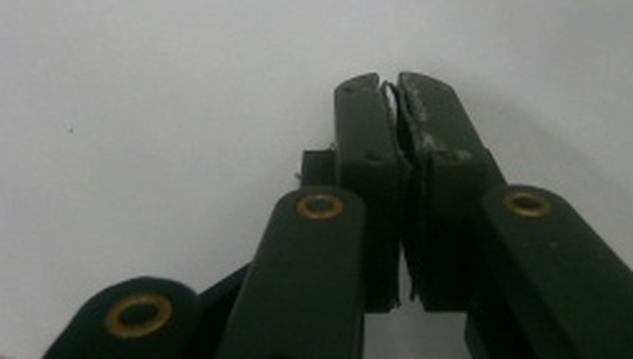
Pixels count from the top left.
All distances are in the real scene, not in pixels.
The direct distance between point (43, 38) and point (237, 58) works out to five centimetres.
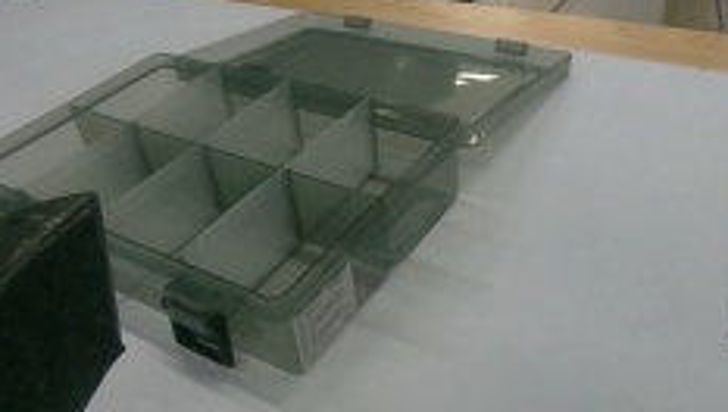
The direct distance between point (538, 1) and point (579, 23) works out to one hundred ninety-six centimetres.
